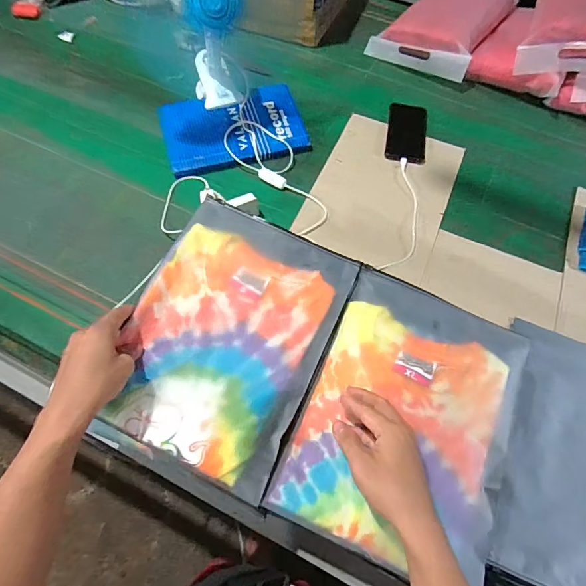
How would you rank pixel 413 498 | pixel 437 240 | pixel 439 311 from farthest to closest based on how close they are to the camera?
1. pixel 437 240
2. pixel 439 311
3. pixel 413 498

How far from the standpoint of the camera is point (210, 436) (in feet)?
1.505

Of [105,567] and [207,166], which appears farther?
[105,567]

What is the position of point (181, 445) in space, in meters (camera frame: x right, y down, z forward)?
(-0.128, 0.174, 0.449)

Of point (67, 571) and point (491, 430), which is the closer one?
point (491, 430)

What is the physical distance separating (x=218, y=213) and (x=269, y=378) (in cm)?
26.2

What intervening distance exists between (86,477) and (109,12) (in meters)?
1.435

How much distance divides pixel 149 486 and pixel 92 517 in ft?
0.631

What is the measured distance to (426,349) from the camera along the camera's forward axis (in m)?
0.515

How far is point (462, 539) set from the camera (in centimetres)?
43.8

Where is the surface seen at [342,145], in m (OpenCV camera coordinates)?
(0.104, -0.310, 0.827)

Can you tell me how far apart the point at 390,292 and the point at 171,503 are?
1159mm

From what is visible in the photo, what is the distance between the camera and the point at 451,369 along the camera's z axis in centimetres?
50.5

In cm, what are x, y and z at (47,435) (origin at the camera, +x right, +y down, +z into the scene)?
(-22.8, 13.2, 36.5)

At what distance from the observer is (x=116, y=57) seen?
969mm

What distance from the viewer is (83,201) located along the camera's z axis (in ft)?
2.505

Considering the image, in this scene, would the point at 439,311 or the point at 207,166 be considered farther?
the point at 207,166

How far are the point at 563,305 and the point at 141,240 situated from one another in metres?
0.758

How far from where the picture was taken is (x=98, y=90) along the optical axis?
92.2 cm

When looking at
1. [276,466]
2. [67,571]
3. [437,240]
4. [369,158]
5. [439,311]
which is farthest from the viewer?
[67,571]

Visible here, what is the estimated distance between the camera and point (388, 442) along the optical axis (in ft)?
1.233

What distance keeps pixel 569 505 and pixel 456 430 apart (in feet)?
0.752

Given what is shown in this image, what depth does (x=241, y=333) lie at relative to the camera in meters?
0.523
